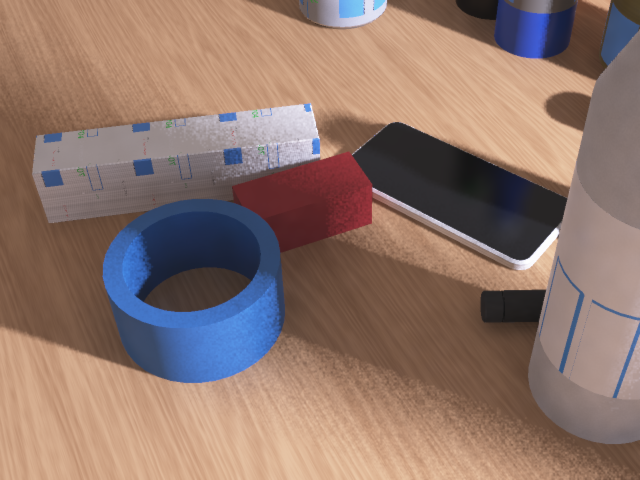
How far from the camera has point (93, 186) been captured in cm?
56.6

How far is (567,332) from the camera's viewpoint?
1.380 ft

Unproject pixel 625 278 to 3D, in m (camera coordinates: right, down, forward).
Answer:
(0.128, 0.016, 0.374)

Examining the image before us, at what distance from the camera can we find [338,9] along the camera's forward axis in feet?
2.352

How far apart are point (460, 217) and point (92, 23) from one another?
0.377m

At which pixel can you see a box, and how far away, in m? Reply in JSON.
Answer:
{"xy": [168, 160], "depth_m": 0.560}

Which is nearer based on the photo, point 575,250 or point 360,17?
point 575,250

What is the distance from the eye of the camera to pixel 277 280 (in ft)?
1.592

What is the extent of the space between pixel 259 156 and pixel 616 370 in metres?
0.261

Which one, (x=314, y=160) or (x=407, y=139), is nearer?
(x=314, y=160)

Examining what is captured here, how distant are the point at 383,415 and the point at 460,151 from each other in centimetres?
21.5

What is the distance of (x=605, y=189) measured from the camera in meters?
0.356

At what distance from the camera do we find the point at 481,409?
0.473 metres

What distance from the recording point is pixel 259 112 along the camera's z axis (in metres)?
0.587

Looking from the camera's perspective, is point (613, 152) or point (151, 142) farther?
point (151, 142)

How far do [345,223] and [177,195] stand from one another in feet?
0.368

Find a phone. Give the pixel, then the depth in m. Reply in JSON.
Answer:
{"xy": [462, 195], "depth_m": 0.578}

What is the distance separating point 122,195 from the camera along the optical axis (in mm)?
575

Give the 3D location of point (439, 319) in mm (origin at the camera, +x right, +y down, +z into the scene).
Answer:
(69, 46, 517)
